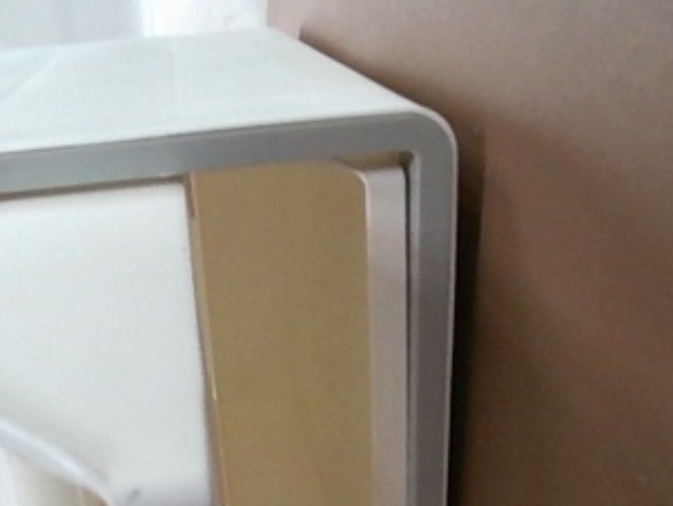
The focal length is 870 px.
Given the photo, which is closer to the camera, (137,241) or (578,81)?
(578,81)

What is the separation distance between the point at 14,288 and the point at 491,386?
5.66 inches

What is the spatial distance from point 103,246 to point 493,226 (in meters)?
0.11

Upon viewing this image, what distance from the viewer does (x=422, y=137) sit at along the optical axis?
256 millimetres

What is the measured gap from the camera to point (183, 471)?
14.7cm

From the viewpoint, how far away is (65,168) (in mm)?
238

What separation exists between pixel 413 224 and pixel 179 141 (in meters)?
0.07

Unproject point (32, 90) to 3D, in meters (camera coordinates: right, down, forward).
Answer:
(-0.123, -0.066, 0.348)

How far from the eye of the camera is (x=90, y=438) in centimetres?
15.2

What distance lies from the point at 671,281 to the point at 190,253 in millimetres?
111

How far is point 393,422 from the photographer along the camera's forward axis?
294 mm

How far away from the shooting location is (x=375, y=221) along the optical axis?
271 mm

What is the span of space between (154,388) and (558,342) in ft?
0.34

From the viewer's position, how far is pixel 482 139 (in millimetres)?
260

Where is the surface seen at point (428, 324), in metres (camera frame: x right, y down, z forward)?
(0.029, 0.023, 0.277)

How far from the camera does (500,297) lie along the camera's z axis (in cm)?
25.3

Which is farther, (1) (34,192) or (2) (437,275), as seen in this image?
(2) (437,275)

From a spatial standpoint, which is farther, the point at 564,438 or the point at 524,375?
the point at 524,375

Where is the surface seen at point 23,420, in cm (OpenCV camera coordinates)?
(-5.8, 3.1, 15.4)

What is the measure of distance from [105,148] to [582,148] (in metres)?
0.12

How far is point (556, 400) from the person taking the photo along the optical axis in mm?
218

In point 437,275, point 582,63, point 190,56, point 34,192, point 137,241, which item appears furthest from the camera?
point 190,56

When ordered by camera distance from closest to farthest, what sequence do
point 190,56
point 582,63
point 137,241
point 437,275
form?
point 582,63 → point 137,241 → point 437,275 → point 190,56
